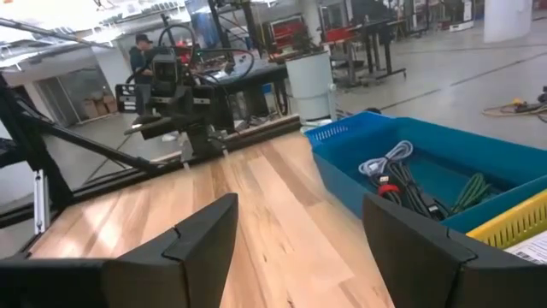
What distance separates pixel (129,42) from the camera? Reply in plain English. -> Approximately 155.4 in.
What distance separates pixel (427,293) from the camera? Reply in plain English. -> Approximately 2.7 in.
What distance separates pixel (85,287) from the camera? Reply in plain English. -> Approximately 1.4 in.
